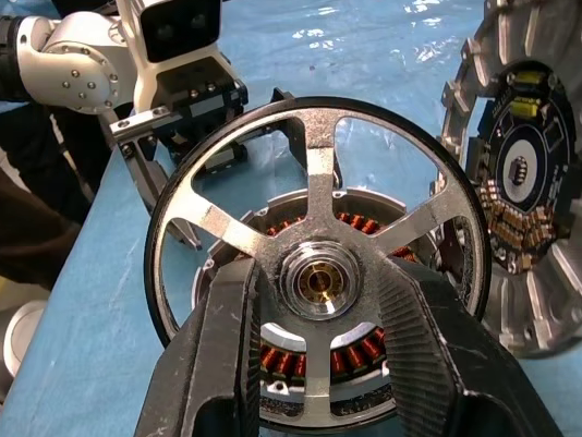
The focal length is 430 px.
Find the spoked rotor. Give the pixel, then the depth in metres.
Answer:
[317, 267], 0.096 metres

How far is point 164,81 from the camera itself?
0.227m

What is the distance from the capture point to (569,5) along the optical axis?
94 mm

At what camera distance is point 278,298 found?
9.8 centimetres

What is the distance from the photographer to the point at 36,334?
21.7cm

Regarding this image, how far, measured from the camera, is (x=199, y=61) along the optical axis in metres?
0.232

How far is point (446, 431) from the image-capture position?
0.062 m

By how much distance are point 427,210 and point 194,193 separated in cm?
5.6

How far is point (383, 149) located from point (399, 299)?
7.95 inches

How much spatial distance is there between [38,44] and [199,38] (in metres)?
0.123

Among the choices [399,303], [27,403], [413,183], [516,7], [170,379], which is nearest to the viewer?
[170,379]

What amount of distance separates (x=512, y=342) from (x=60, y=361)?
0.197 metres

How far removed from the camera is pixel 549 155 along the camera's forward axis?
4.13 inches

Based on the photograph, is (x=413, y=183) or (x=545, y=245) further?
(x=413, y=183)

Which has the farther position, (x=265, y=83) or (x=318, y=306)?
(x=265, y=83)

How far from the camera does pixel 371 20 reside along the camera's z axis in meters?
0.434

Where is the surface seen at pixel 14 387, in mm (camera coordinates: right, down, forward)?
(-131, 80, 195)

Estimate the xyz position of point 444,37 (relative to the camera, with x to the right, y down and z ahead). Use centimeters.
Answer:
(13.0, -15.3, 37.4)
